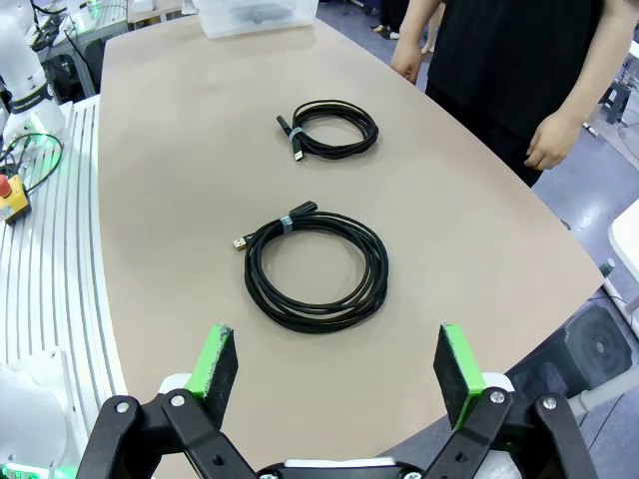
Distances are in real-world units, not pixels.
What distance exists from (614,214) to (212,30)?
241.5 cm

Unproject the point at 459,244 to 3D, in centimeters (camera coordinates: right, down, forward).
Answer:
(17.1, -0.4, 42.3)

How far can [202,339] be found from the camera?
33.8 centimetres

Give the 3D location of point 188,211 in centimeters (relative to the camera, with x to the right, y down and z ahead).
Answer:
(-16.8, -4.7, 43.6)

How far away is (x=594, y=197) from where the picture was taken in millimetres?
1854

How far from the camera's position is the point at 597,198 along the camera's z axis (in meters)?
1.855

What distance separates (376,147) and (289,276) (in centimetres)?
25.8

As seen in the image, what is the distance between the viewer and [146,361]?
31.9cm

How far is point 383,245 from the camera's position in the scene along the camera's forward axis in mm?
396

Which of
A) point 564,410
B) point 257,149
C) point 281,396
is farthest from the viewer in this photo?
point 257,149

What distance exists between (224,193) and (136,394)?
10.63 inches

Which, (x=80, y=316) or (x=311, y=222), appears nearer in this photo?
(x=311, y=222)

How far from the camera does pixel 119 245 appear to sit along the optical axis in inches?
15.73

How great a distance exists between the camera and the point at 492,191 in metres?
0.485

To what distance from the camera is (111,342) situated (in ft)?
1.536

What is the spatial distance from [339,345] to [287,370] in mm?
57

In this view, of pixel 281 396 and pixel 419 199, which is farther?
pixel 419 199

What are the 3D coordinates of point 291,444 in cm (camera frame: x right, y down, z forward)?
(-2.6, 17.2, 28.4)

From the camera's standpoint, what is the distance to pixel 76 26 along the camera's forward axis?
52.70 inches

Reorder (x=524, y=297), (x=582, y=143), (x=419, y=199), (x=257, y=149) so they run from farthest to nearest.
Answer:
(x=582, y=143) → (x=257, y=149) → (x=419, y=199) → (x=524, y=297)

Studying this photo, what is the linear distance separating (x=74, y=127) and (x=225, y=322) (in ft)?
2.784

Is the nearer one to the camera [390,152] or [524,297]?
[524,297]

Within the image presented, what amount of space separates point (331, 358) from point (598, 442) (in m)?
1.435
